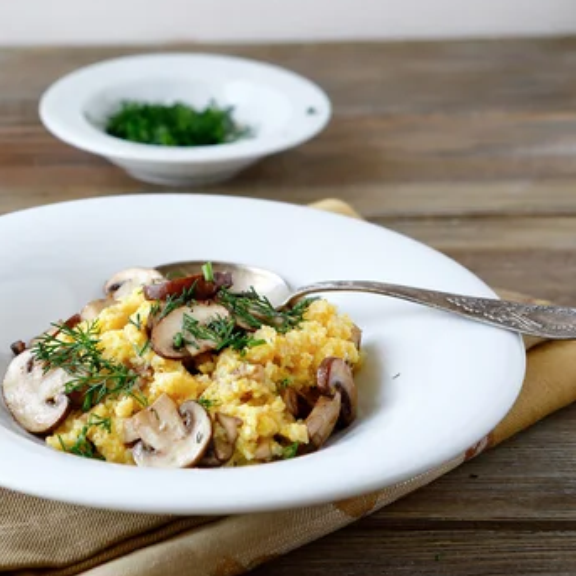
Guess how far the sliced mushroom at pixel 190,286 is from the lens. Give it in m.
0.787 m

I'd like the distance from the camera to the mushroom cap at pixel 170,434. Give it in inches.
28.6 in

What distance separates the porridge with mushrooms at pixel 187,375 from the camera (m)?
0.752 m

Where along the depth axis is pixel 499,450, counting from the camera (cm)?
79.7 cm

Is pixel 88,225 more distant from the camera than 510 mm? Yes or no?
yes

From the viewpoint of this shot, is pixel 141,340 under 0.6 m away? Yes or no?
no

